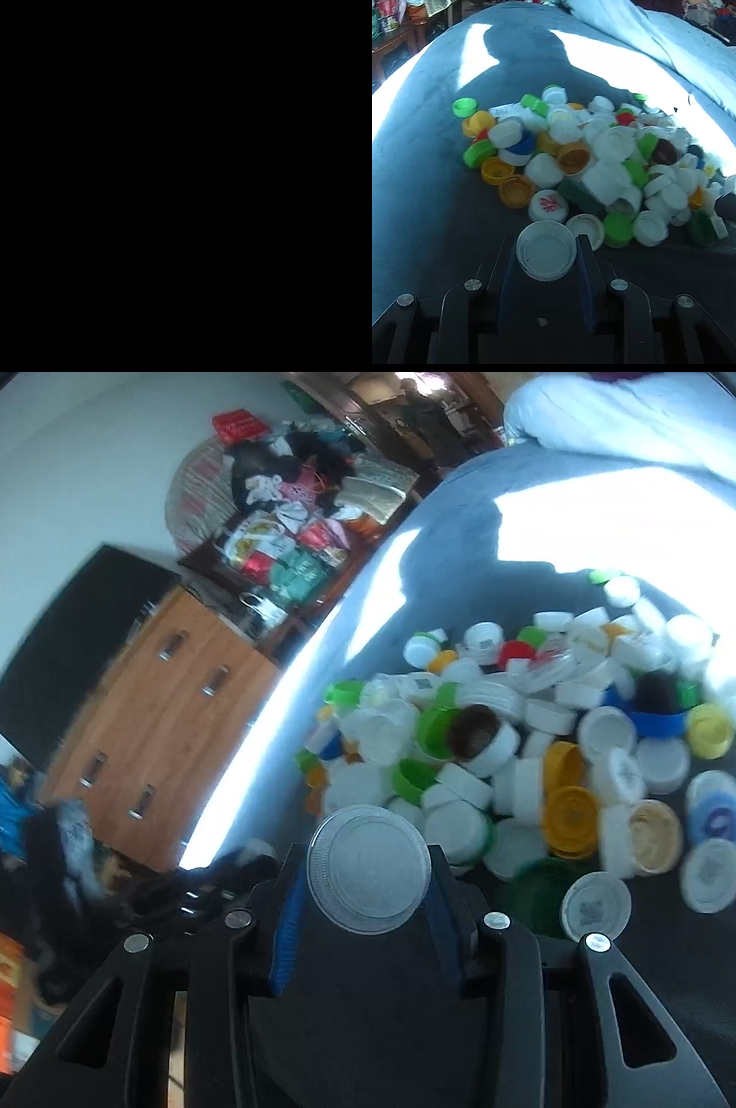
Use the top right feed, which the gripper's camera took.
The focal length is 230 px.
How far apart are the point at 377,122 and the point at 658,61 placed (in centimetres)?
77.1

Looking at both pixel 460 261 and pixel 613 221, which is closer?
pixel 460 261

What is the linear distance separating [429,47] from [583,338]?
57.3 centimetres

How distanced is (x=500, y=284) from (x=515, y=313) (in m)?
0.073

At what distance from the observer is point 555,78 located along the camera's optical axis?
0.356 metres

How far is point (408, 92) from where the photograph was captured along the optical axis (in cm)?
26.8

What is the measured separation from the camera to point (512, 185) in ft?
0.626

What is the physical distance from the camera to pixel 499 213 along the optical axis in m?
0.179

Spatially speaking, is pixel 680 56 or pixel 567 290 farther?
pixel 680 56

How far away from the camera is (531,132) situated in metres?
0.205

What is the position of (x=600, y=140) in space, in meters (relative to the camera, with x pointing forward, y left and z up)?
(0.197, -0.041, 0.037)

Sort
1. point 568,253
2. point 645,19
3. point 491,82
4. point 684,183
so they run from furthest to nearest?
point 645,19 > point 491,82 > point 684,183 > point 568,253

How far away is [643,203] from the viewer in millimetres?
190

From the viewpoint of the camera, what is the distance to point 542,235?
11.7cm

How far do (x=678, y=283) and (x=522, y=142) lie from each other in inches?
7.45

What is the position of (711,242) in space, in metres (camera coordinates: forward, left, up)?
(0.192, -0.169, -0.064)

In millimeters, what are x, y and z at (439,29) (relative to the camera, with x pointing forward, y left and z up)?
(1164, 781, 1073)

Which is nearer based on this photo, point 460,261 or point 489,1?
point 460,261

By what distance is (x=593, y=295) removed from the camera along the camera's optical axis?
0.076 m

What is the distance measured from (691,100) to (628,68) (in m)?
0.181

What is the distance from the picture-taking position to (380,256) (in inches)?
5.23

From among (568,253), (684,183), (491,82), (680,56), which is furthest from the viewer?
(680,56)

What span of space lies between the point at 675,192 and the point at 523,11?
0.894 m
